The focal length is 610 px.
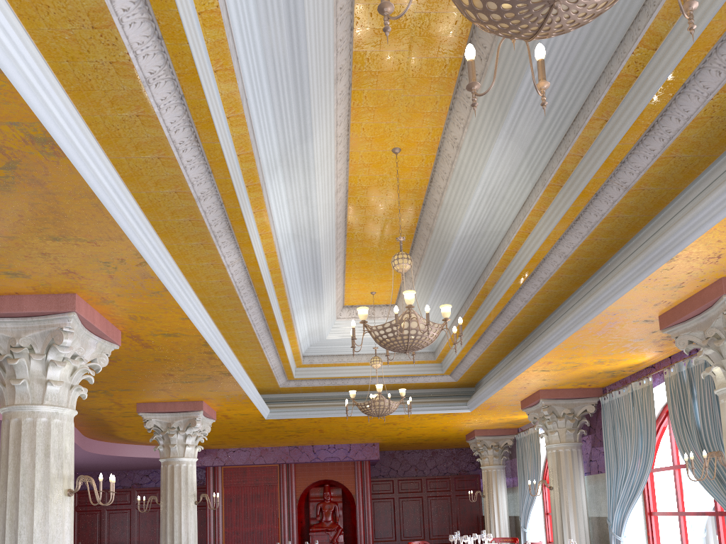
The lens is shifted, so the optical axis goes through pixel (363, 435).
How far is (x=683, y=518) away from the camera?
28.7ft

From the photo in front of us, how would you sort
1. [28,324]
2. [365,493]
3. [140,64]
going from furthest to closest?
1. [365,493]
2. [28,324]
3. [140,64]

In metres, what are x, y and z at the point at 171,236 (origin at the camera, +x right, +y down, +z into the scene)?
(-1.66, -1.71, 5.25)

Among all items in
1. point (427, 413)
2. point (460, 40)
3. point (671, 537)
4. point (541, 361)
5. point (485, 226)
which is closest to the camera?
point (460, 40)

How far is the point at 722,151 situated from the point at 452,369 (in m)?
6.91

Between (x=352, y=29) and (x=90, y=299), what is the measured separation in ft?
9.75

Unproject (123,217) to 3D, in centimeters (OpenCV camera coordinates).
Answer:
(-151, -138, 383)

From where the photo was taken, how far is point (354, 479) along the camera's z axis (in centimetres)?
1675

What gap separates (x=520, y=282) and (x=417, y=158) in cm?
181

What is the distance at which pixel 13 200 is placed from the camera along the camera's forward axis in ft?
11.6

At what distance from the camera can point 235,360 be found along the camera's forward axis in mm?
7754

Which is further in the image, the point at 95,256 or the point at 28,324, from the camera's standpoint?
the point at 28,324

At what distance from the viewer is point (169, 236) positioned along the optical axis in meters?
5.23

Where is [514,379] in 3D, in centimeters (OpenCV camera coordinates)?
(226, -83, 905)

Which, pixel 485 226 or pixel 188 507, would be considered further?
pixel 188 507

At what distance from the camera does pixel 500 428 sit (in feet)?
47.8

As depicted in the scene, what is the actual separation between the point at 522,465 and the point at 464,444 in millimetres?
3950

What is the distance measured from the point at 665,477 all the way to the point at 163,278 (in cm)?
780

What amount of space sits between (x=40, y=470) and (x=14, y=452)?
259 millimetres

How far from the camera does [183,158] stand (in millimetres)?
4155

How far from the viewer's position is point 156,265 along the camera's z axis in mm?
4554

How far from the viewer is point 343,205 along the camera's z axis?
22.9 ft

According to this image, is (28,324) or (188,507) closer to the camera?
(28,324)
